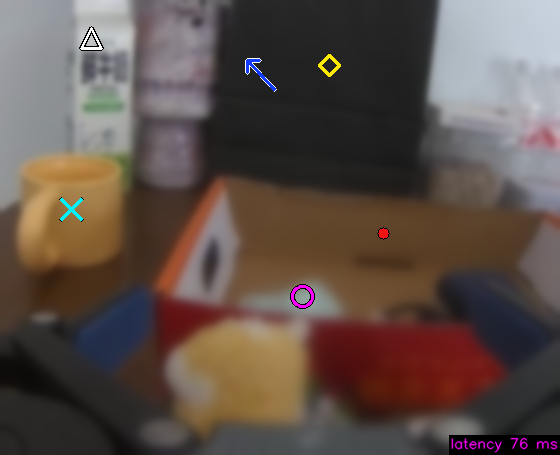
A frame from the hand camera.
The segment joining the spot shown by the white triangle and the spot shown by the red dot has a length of 38.5 cm.
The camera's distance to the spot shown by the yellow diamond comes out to 57.2 cm.
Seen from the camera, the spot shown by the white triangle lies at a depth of 51.4 cm.
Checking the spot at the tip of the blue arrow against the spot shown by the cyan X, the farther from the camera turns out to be the spot at the tip of the blue arrow.
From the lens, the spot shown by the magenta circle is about 28.5 cm away.
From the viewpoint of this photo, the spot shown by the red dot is 46.8 cm away.
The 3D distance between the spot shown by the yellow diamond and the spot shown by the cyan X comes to 34.7 cm.
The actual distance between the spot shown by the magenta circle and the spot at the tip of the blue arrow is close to 38.2 cm.
